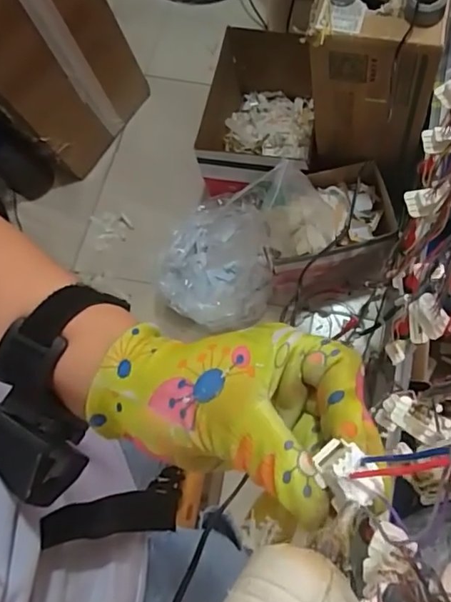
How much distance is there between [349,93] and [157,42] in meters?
0.930

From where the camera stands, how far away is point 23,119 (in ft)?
3.746

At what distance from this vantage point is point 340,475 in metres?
0.189

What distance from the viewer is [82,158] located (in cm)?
134.0

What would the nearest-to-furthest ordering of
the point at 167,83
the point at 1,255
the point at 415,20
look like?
the point at 1,255 → the point at 415,20 → the point at 167,83

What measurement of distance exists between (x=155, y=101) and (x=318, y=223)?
762 mm

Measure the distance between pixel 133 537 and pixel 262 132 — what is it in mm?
1072

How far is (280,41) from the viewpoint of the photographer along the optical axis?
1.146 m

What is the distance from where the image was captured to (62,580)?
1.163 feet

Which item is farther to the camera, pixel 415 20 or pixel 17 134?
pixel 17 134

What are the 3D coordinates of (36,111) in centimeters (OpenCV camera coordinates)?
(-38.9, -41.4, 113.1)

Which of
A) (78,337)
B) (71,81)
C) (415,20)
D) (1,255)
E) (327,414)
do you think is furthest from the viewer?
(71,81)

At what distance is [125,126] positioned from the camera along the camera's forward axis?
1.461 meters

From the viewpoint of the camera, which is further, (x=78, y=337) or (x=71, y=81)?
(x=71, y=81)

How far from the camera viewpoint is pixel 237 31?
115.4 centimetres

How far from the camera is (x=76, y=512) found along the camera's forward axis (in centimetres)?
35.0

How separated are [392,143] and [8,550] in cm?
88.4

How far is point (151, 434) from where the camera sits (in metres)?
0.248

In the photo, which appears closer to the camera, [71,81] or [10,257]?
[10,257]

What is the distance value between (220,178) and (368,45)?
0.491 m

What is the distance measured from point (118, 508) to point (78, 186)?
118.0cm

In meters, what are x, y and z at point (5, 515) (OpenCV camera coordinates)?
(-0.111, 0.109, 0.316)

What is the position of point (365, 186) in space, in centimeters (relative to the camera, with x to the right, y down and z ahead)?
(31.8, -26.0, 107.4)
